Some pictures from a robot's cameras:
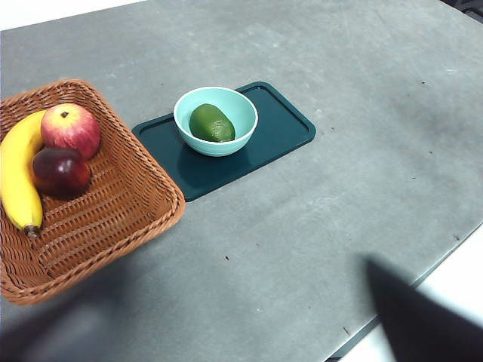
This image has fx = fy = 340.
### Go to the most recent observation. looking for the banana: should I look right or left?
left

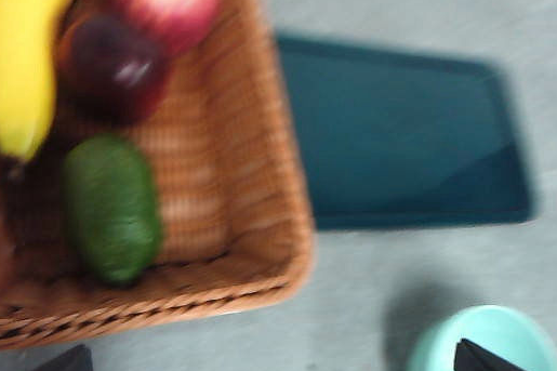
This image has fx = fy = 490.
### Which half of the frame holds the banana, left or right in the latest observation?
left

